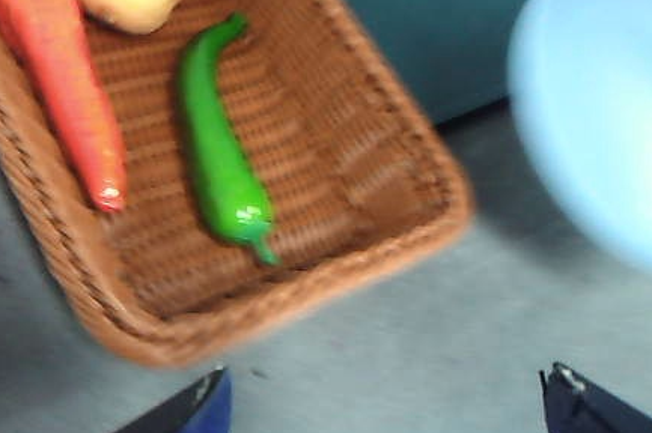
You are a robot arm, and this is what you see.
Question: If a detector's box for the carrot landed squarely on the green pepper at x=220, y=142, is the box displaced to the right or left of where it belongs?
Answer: right

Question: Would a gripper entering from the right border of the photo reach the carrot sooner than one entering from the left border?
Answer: no

